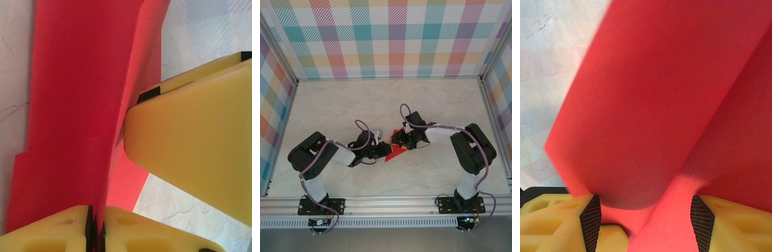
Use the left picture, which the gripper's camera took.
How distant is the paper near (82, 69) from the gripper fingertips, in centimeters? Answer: about 5.1 cm
